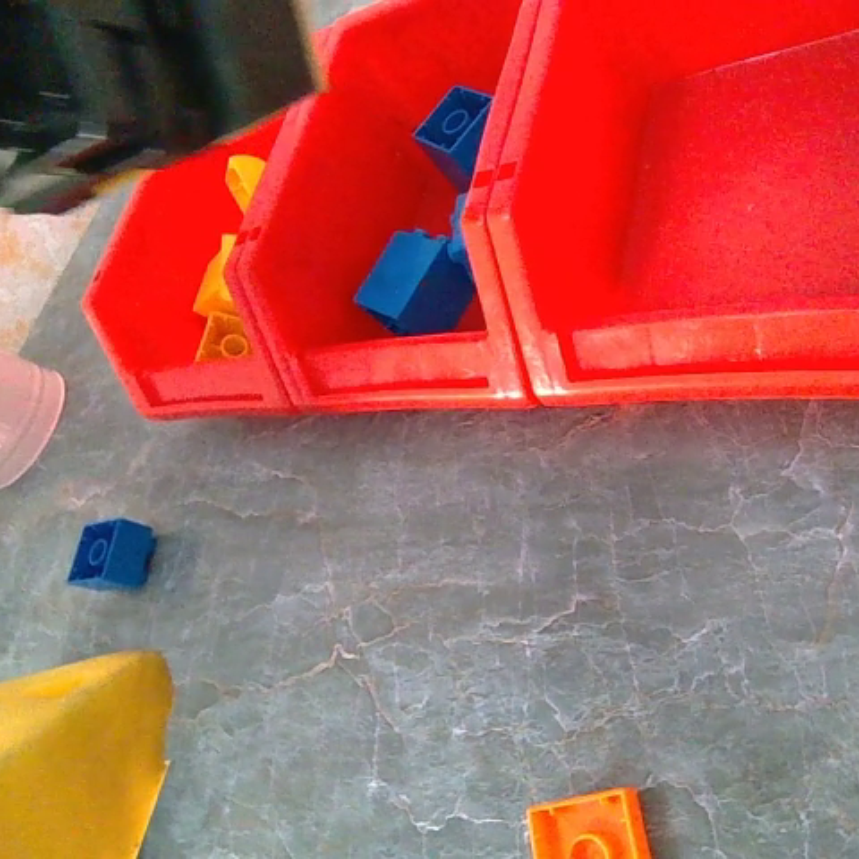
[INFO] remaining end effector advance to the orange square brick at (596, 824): 0.059 m
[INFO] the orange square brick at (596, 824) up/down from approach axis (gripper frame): Down 0.116 m
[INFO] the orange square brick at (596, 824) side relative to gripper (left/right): Right
